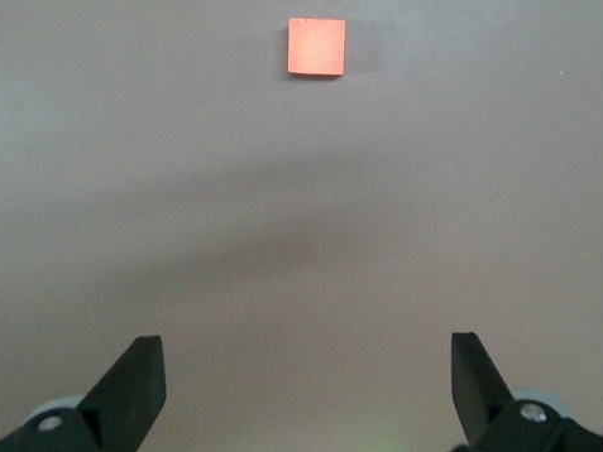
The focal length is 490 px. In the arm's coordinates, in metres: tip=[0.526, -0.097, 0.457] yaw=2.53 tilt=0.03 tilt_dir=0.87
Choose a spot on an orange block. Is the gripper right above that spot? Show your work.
Orange block: at (316, 47)
Where the gripper would land: (329, 156)
Error right in the image ≈ -0.011 m
Error up in the image ≈ 0.131 m
Image right, in the arm's axes = (cos(yaw), sin(yaw)) = (cos(2.53), sin(2.53)) = (-0.819, 0.574)
Image up, in the arm's axes = (-sin(yaw), cos(yaw)) = (-0.574, -0.819)
Move = error right × image right + error up × image up = -0.011 × (-0.819, 0.574) + 0.131 × (-0.574, -0.819) = (-0.066, -0.114) m
New position = tip + move = (0.526, -0.097) + (-0.066, -0.114) = (0.460, -0.211) m
Distance to move = √((-0.066)² + (-0.114)²) = 0.132 m
Lined up (within 0.02 m)? 0.132 ≥ 0.02, so no
